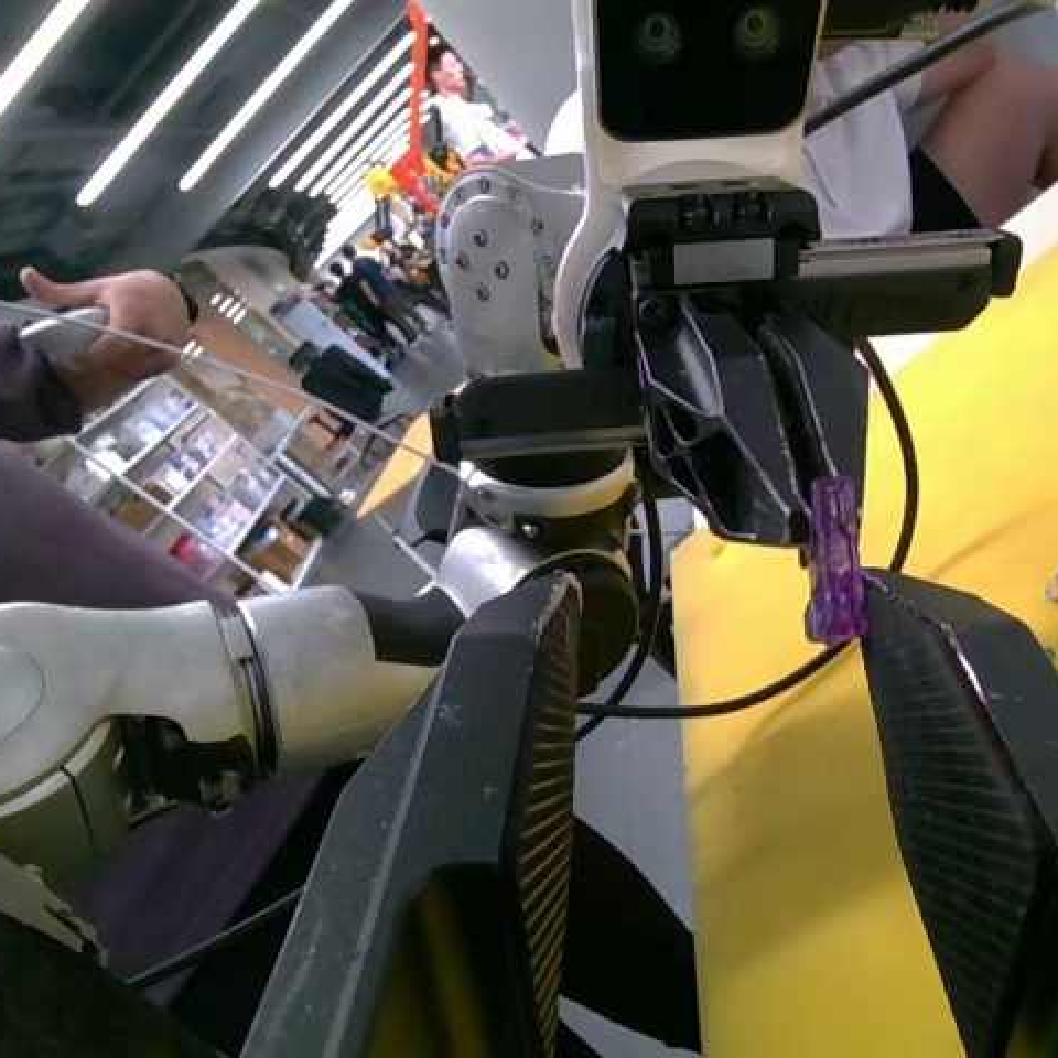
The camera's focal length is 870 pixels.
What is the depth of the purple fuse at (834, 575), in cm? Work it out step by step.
Real size ≈ 1.8 cm
Opposite edges: (832, 476), (836, 642)
Size in pixels = √((836 - 832)² + (642 - 476)²) = 166 px
Distance = focal length · real size / size in pixels = 870 · 1.8 / 166 = 9.4 cm
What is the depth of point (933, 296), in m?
0.161
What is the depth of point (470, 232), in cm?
26.0
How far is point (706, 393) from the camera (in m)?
0.125
